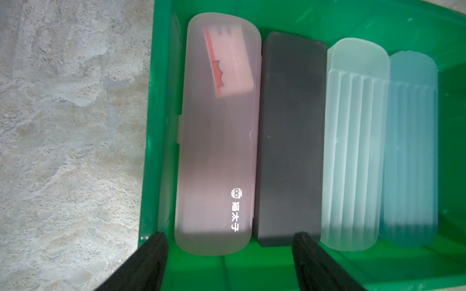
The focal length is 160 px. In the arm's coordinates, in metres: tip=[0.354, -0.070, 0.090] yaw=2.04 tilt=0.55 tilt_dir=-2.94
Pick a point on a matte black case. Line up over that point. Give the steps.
Matte black case: at (292, 112)
Where the gripper would land: (221, 209)
Offset right in the picture ≈ 0.069 m
Offset up in the picture ≈ 0.086 m
Picture right, in the arm's axes = (cos(yaw), sin(yaw)) = (cos(2.04), sin(2.04)) = (-0.452, 0.892)
Picture up, in the arm's axes = (-sin(yaw), cos(yaw)) = (-0.892, -0.452)
Move = offset right × picture right + offset up × picture up = 0.069 × (-0.452, 0.892) + 0.086 × (-0.892, -0.452) = (-0.108, 0.023) m
Target = tip + move = (0.354, -0.070) + (-0.108, 0.023) = (0.246, -0.047) m
Length of the move = √((-0.108)² + 0.023²) = 0.110 m
Lined up before moving (within 0.02 m)? 0.110 ≥ 0.02, so no
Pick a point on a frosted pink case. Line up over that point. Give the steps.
Frosted pink case: at (217, 122)
Where the gripper would land: (221, 209)
Offset right in the picture ≈ -0.003 m
Offset up in the picture ≈ 0.076 m
Picture right, in the arm's axes = (cos(yaw), sin(yaw)) = (cos(2.04), sin(2.04)) = (-0.452, 0.892)
Picture up, in the arm's axes = (-sin(yaw), cos(yaw)) = (-0.892, -0.452)
Move = offset right × picture right + offset up × picture up = -0.003 × (-0.452, 0.892) + 0.076 × (-0.892, -0.452) = (-0.066, -0.037) m
Target = tip + move = (0.354, -0.070) + (-0.066, -0.037) = (0.288, -0.107) m
Length of the move = √((-0.066)² + (-0.037)²) = 0.076 m
Lined up before moving (within 0.02 m)? 0.076 ≥ 0.02, so no
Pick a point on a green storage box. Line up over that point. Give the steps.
Green storage box: at (402, 24)
Where the gripper would land: (221, 209)
Offset right in the picture ≈ 0.170 m
Offset up in the picture ≈ 0.162 m
Picture right, in the arm's axes = (cos(yaw), sin(yaw)) = (cos(2.04), sin(2.04)) = (-0.452, 0.892)
Picture up, in the arm's axes = (-sin(yaw), cos(yaw)) = (-0.892, -0.452)
Move = offset right × picture right + offset up × picture up = 0.170 × (-0.452, 0.892) + 0.162 × (-0.892, -0.452) = (-0.221, 0.078) m
Target = tip + move = (0.354, -0.070) + (-0.221, 0.078) = (0.133, 0.008) m
Length of the move = √((-0.221)² + 0.078²) = 0.234 m
Lined up before moving (within 0.02 m)? 0.234 ≥ 0.02, so no
